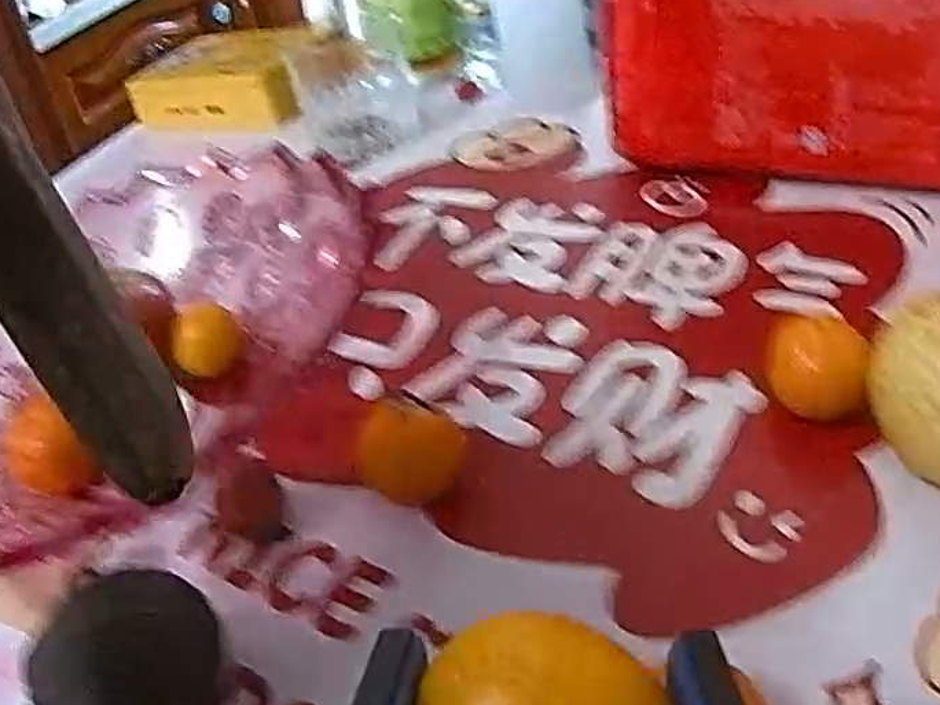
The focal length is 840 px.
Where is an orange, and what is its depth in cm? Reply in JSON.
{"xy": [410, 451], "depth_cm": 29.5}
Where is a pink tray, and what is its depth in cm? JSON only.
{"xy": [215, 238], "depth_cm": 41.1}
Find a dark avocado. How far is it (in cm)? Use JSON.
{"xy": [128, 653], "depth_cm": 22.7}
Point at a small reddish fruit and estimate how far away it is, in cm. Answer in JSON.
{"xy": [249, 502], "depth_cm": 30.0}
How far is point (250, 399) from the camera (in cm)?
36.7
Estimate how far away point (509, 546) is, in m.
0.295
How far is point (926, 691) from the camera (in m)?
0.232
